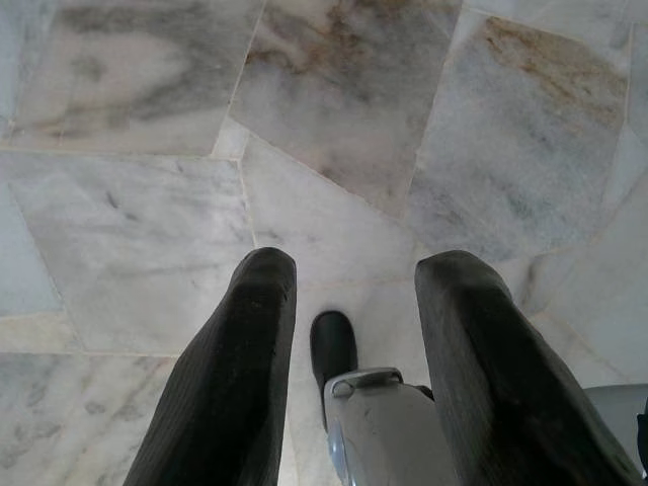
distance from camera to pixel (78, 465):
61.9 centimeters.
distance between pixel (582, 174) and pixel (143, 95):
72.3 centimeters.
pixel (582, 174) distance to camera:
67.5 centimeters.
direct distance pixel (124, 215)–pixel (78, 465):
38.5 centimeters.
